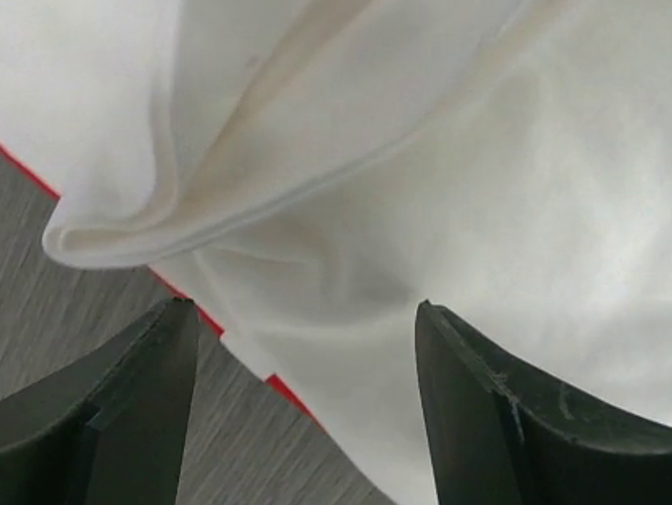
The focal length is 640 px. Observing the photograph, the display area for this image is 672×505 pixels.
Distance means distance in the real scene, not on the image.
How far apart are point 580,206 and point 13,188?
0.171 metres

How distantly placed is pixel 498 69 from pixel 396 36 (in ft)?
0.080

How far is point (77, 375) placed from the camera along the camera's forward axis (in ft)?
0.317

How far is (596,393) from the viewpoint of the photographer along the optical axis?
0.164m

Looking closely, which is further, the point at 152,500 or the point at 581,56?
the point at 581,56

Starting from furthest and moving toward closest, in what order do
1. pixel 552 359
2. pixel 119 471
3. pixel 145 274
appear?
1. pixel 145 274
2. pixel 552 359
3. pixel 119 471

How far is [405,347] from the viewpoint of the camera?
0.563ft

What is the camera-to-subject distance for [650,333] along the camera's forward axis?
0.518 ft

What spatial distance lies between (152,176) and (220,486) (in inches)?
4.41

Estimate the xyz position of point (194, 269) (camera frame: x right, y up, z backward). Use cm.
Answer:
(-3.8, -0.5, -17.2)

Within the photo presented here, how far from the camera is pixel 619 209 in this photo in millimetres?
153

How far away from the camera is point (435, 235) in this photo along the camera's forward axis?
15.7 centimetres

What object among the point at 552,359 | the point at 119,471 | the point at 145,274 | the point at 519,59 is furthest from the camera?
the point at 145,274

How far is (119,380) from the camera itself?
0.311 ft

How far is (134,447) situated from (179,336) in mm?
35

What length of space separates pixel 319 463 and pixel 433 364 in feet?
0.303

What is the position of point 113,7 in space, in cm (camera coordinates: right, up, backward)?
(-5.8, 6.3, -16.2)

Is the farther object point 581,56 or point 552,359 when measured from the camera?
point 552,359

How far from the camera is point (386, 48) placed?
14.8 centimetres

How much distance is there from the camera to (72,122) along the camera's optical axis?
17.3 centimetres

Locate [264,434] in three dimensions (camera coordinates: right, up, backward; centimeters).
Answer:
(-2.3, -5.9, -20.7)

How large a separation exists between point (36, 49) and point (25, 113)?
0.72 inches
